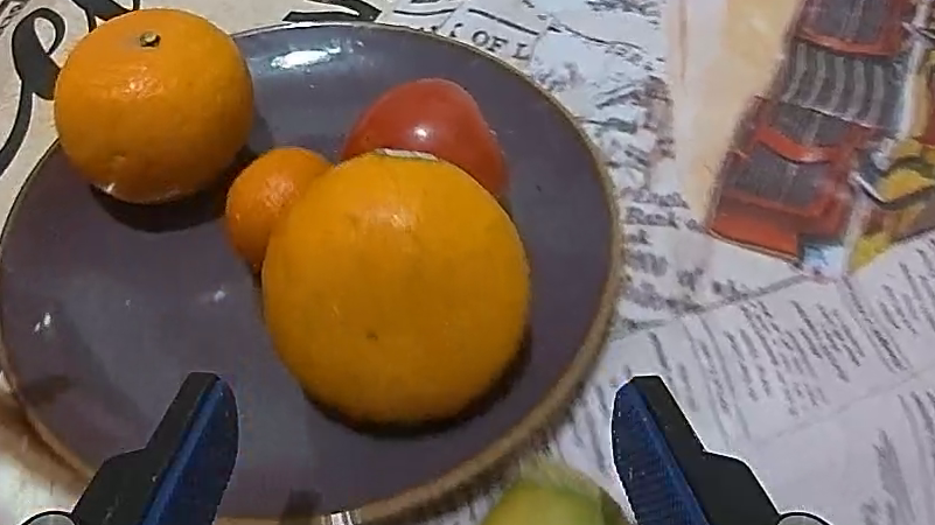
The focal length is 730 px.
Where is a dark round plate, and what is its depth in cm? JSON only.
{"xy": [113, 302], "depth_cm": 21.4}
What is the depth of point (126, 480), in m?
0.084
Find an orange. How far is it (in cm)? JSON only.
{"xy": [152, 102], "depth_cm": 20.3}
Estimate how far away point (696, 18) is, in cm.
29.6
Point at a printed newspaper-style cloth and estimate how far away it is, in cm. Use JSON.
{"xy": [879, 291], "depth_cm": 20.3}
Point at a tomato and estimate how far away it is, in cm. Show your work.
Pixel: (431, 118)
Opposite edges: (365, 111), (499, 145)
Span in the image = sqrt((499 - 365)^2 + (145 - 111)^2) = 138 px
Real span: about 4.0 cm
Distance = focal length * real span / span in the image = 730 * 4.0 / 138 = 21.2 cm
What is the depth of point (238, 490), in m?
0.166
